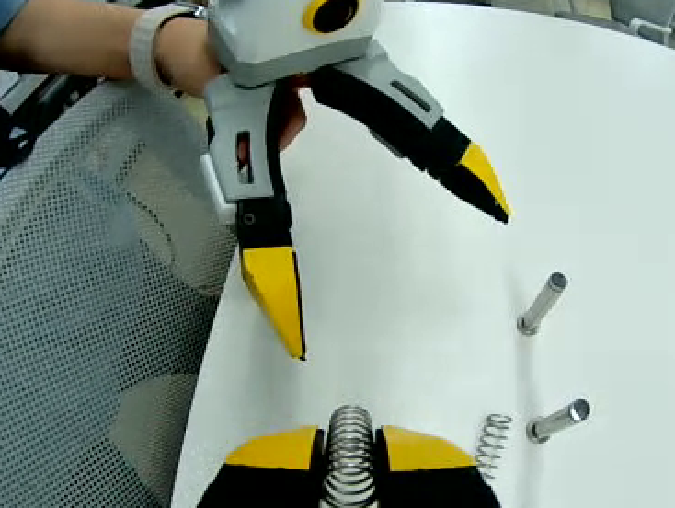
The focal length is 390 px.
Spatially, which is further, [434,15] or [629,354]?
[434,15]

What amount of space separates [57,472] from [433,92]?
1.654ft

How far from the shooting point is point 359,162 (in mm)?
350

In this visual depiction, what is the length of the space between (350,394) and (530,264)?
0.165 metres

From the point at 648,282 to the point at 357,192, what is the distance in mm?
265

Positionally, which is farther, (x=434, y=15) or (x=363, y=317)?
(x=434, y=15)

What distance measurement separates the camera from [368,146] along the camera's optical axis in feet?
1.192

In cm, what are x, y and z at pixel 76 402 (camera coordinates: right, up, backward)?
(-18.3, -10.4, -21.2)

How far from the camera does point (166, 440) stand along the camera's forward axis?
0.259 m

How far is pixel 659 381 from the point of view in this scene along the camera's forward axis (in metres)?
0.198

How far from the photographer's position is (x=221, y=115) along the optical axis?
0.165m

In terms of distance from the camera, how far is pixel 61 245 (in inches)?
8.71

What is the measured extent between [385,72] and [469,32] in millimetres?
445

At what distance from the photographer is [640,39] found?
0.537 metres

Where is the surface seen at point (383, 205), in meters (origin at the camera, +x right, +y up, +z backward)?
(0.038, 0.040, -0.317)

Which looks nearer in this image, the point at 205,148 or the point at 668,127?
the point at 205,148

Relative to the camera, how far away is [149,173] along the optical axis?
0.938ft

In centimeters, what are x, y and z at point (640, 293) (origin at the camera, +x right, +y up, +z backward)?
(24.3, -3.3, -24.1)

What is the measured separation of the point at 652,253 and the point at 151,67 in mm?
413

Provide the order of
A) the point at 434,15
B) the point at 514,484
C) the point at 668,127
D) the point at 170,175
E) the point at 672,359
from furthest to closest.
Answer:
the point at 434,15 → the point at 668,127 → the point at 170,175 → the point at 672,359 → the point at 514,484

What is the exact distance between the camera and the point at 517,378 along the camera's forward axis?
222 millimetres

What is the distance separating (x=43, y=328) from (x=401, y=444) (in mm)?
240

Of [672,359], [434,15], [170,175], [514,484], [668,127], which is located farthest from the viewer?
[434,15]
